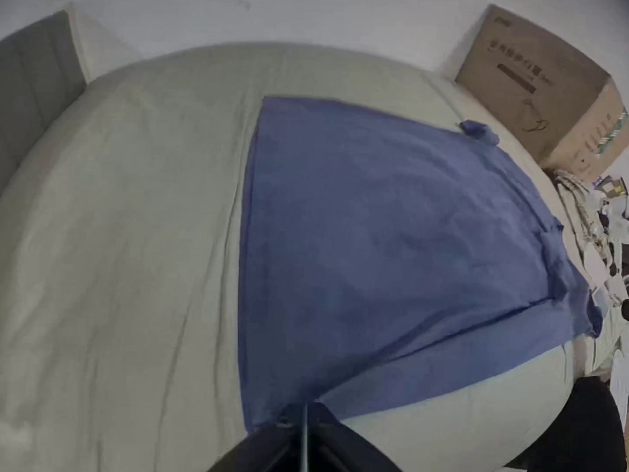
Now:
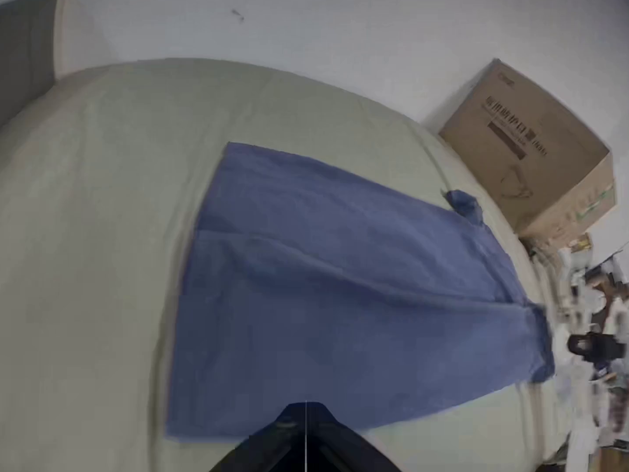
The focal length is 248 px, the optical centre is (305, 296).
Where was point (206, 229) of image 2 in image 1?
[261, 146]
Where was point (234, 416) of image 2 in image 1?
[295, 252]
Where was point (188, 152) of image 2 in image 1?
[235, 104]
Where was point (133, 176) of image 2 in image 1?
[196, 123]
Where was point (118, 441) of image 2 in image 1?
[201, 279]
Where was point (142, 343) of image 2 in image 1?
[223, 212]
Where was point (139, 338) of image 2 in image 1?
[220, 210]
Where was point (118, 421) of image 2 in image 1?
[202, 264]
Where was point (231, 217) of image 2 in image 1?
[279, 138]
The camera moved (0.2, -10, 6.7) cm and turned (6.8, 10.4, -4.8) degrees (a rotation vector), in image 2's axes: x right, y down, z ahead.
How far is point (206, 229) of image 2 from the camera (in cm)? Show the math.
Match in image 1: (261, 146)
Lens distortion: too large to triangulate
Depth ≈ 21.8 cm
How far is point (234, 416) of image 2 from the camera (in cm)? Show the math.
Match in image 1: (295, 252)
Lens distortion: too large to triangulate
Depth ≈ 15.7 cm
